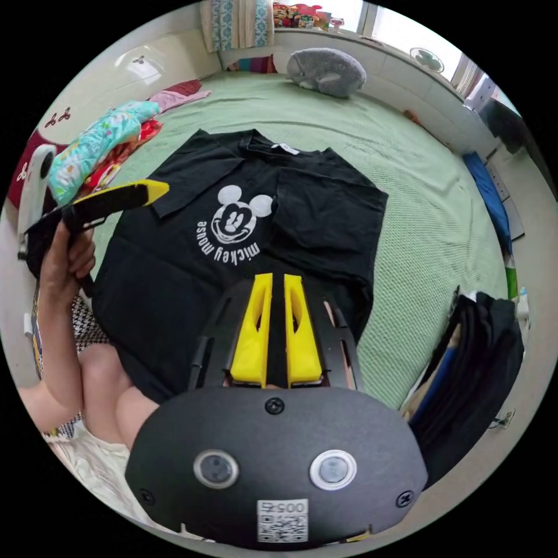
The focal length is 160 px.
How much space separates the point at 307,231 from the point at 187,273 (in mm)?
187

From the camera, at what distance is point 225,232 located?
8.96 inches

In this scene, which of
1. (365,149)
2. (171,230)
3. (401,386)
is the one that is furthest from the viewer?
(365,149)

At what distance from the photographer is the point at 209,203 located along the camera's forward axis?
237 millimetres

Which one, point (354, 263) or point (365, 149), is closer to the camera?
point (354, 263)

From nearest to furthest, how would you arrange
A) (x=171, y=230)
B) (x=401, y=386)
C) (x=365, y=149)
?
(x=401, y=386) → (x=171, y=230) → (x=365, y=149)

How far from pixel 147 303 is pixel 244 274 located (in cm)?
16.9

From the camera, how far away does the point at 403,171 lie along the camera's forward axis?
27.3 cm

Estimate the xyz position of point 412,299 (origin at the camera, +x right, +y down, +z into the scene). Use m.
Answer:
(0.206, 0.026, 0.203)

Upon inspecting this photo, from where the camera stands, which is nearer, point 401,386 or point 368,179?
point 401,386

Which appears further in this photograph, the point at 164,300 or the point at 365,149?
the point at 365,149

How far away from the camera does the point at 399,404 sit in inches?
6.75

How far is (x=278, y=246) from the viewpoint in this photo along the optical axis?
224mm

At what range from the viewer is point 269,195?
0.793 feet

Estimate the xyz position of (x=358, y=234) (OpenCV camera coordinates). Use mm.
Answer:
(118, -73, 224)

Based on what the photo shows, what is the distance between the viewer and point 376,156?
0.923 feet

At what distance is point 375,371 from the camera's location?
18.5 cm

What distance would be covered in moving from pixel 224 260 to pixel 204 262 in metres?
0.030

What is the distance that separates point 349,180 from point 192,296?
0.327 m

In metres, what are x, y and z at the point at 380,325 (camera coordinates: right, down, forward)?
(0.139, 0.059, 0.197)

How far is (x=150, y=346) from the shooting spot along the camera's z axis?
0.192 metres

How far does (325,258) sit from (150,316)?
0.279m

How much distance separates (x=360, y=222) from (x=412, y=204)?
0.166m
